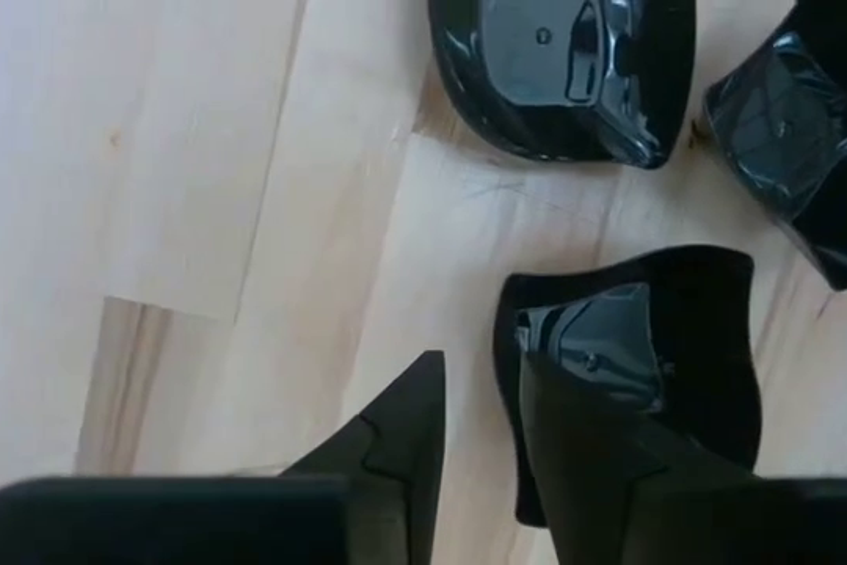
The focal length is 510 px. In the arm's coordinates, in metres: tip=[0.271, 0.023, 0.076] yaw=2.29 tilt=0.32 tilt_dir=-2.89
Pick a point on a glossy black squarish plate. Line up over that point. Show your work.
Glossy black squarish plate: at (565, 69)
Where the gripper would land: (430, 319)
Error right in the picture ≈ 0.043 m
Error up in the picture ≈ 0.085 m
Picture right, in the arm's axes = (cos(yaw), sin(yaw)) = (cos(2.29), sin(2.29)) = (-0.659, 0.752)
Picture up, in the arm's axes = (-sin(yaw), cos(yaw)) = (-0.752, -0.659)
Move = error right × picture right + error up × picture up = 0.043 × (-0.659, 0.752) + 0.085 × (-0.752, -0.659) = (-0.092, -0.024) m
New position = tip + move = (0.271, 0.023) + (-0.092, -0.024) = (0.179, -0.001) m
Distance to move = √((-0.092)² + (-0.024)²) = 0.095 m
Lined up already (within 0.02 m)? 0.095 ≥ 0.02, so no
